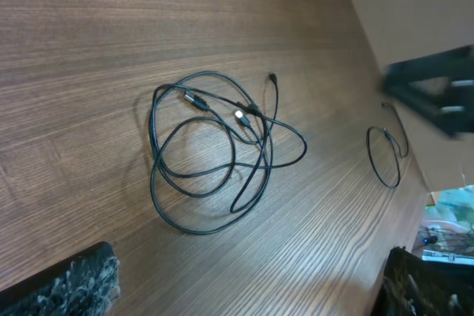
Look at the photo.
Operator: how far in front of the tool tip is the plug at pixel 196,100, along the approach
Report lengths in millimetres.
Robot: Around 273 mm.
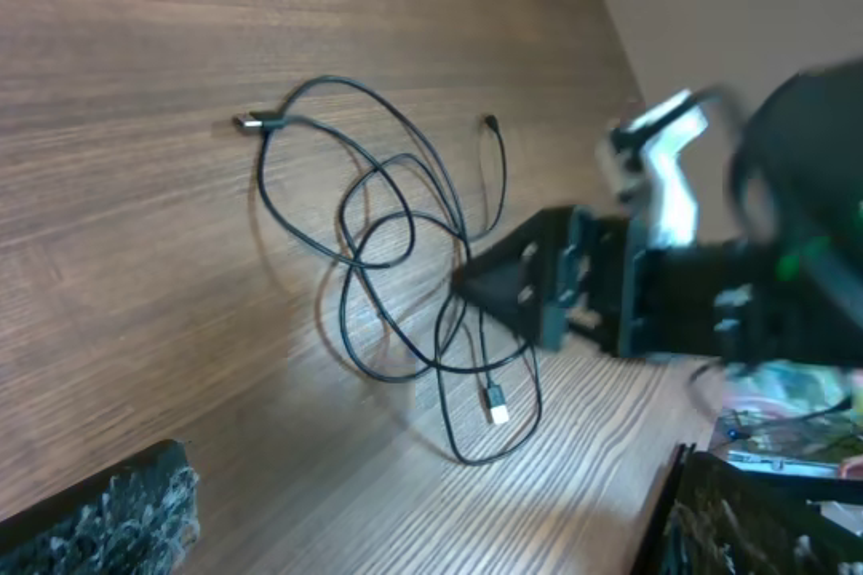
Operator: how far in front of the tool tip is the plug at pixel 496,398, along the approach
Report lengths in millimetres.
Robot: Around 269 mm.
